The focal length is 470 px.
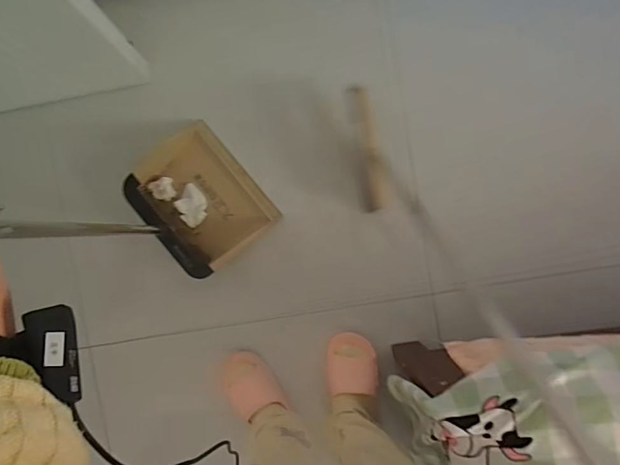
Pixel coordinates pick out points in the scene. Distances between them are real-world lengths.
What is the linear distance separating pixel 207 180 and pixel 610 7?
4.275 ft

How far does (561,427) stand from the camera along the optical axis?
26.69 inches

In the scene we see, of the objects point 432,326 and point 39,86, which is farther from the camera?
point 432,326

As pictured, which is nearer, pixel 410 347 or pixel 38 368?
pixel 38 368

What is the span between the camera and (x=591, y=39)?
5.235 ft

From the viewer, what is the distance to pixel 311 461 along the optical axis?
0.891m

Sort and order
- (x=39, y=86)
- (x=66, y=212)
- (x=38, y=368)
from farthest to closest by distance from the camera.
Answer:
1. (x=66, y=212)
2. (x=39, y=86)
3. (x=38, y=368)

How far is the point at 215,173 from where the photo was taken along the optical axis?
104.8 centimetres

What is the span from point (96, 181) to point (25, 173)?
160 millimetres

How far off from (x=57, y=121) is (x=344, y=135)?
2.157 feet

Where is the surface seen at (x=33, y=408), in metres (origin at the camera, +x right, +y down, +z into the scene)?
(-0.172, 0.109, 0.262)

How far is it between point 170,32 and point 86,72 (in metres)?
0.336

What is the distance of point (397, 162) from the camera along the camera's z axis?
106.5cm

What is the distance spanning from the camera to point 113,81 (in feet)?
3.188

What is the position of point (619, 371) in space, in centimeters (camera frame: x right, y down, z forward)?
(41.3, 19.3, 71.2)

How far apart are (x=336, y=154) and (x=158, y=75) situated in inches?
20.13

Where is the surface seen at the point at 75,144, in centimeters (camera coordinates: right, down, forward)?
(-55.7, -21.0, 105.1)

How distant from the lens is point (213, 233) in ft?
3.471

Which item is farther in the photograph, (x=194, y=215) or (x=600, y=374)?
(x=194, y=215)

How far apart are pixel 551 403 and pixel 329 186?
0.581 metres

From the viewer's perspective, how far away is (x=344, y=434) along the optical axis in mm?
926

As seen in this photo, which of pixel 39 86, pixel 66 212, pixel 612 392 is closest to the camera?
pixel 612 392

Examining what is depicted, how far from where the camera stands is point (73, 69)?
88.6 cm
